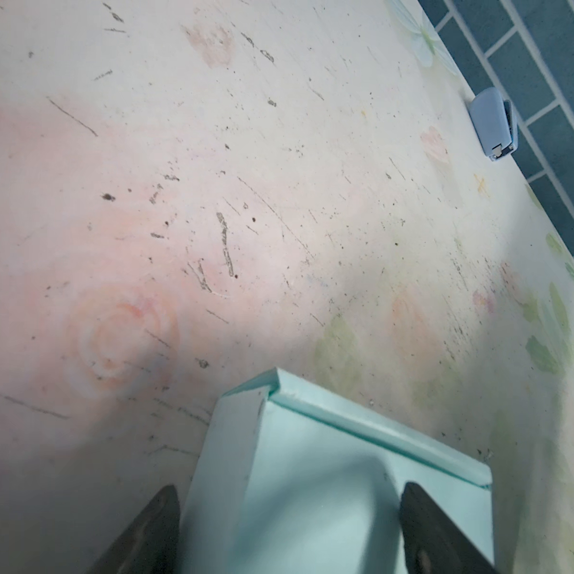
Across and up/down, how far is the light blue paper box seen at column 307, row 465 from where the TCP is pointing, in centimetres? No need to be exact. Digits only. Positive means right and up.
[1, 2]

